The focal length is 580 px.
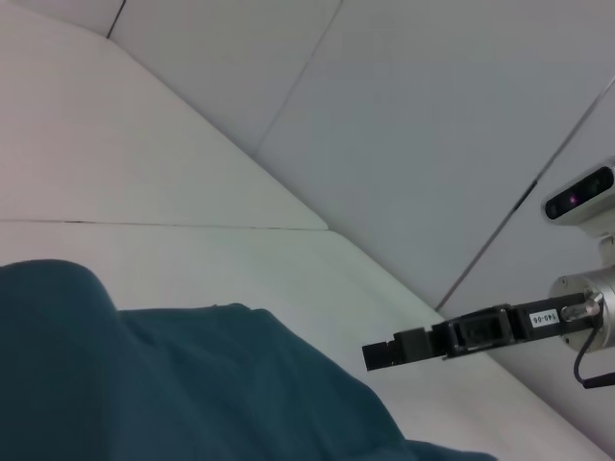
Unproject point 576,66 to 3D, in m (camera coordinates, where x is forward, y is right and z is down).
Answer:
(0.721, 0.335, -0.205)

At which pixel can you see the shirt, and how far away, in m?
(193, 385), 0.339 m

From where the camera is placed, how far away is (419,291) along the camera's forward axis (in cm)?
82.4

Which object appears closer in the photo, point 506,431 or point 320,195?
point 506,431

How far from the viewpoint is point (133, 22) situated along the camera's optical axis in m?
1.065

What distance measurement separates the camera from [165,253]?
50.3 centimetres

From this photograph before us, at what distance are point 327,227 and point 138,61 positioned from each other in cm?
49.1

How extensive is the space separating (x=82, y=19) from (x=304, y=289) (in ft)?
2.330

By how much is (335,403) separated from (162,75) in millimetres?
798

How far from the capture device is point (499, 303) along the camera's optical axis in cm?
77.5

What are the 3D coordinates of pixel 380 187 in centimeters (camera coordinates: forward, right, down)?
(85.0, 11.4, -6.8)

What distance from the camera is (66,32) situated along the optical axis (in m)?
0.953

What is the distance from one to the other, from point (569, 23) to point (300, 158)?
0.406 meters

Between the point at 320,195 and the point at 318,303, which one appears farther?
the point at 320,195

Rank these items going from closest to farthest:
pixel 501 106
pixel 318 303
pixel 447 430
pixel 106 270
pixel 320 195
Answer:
pixel 106 270 < pixel 447 430 < pixel 318 303 < pixel 501 106 < pixel 320 195

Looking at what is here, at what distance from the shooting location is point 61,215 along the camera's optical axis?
1.500ft

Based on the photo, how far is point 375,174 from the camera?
2.799 ft

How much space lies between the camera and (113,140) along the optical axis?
0.666 meters
